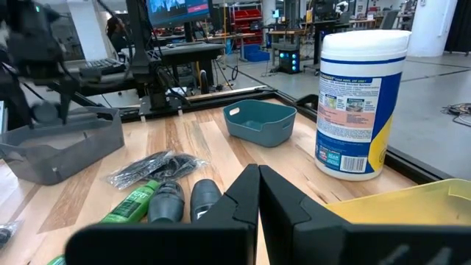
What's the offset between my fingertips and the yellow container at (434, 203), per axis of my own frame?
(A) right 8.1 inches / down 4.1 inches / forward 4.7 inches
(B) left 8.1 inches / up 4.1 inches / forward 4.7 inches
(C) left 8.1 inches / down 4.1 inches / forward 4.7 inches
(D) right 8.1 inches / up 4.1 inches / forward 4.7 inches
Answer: (A) right 8.1 inches / down 4.1 inches / forward 4.7 inches
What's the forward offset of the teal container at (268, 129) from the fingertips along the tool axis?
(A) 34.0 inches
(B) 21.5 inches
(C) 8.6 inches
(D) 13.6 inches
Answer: (D) 13.6 inches
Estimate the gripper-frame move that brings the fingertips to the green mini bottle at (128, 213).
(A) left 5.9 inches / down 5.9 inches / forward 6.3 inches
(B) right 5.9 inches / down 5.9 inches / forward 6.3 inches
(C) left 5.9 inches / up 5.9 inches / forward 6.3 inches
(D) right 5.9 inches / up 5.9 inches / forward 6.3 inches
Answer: (A) left 5.9 inches / down 5.9 inches / forward 6.3 inches
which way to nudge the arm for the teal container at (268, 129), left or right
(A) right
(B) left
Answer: (A) right
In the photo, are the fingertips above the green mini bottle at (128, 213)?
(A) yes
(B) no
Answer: (A) yes
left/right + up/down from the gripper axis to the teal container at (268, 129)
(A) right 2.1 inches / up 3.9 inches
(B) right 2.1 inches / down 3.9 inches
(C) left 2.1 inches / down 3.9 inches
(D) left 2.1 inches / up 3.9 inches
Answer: (B) right 2.1 inches / down 3.9 inches
